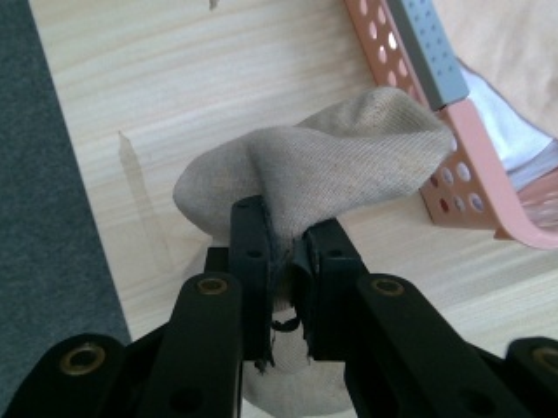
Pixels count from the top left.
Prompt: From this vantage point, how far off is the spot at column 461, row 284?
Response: 0.236 meters

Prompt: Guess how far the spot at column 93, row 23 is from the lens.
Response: 0.228 meters

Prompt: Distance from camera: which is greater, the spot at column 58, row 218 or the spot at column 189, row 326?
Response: the spot at column 58, row 218

